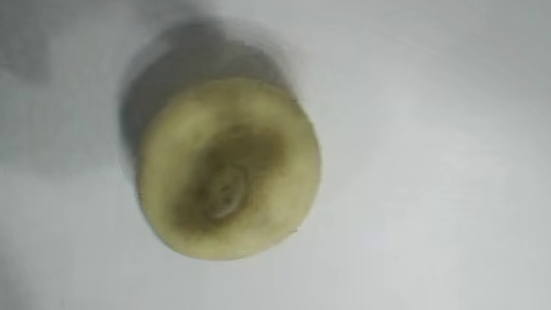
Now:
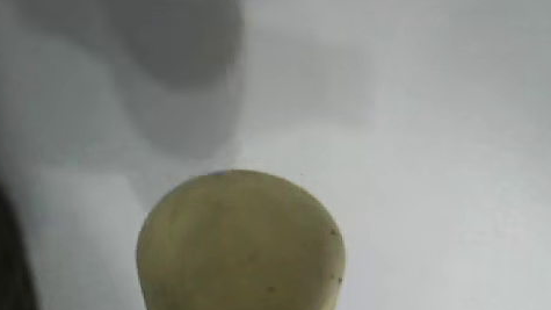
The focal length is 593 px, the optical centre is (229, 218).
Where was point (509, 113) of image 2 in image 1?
[393, 11]
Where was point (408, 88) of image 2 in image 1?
out of view
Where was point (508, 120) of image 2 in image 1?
[392, 18]
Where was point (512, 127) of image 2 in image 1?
[396, 26]
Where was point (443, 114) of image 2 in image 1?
[329, 15]
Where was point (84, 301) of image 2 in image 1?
out of view
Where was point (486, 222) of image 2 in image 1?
[379, 127]
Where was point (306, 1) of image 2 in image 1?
out of view
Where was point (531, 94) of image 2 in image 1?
out of view
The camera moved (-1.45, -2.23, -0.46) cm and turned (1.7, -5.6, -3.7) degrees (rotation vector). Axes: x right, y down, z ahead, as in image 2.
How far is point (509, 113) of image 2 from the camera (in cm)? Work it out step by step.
In image 1: (393, 11)
Lens distortion: small
With the camera's turn undone = (393, 11) rotated by (-1.7, 5.6, 3.7) degrees = (468, 37)
Parallax in y = 37 - 113 = -76 px
Pixels from centre = 37 - 218 = -181 px
Depth = (focal length · move down - pixels from centre · move ahead) / parallax = (593 · (-2.23) - (-181) · (-0.46)) / (-76) = (-1322.39 - 83.26) / (-76) = -1405.65 / (-76) = 18.5 cm
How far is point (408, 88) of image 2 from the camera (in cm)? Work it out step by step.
In image 1: out of view, so can't triangulate
Depth by eye ≈ 18.7 cm
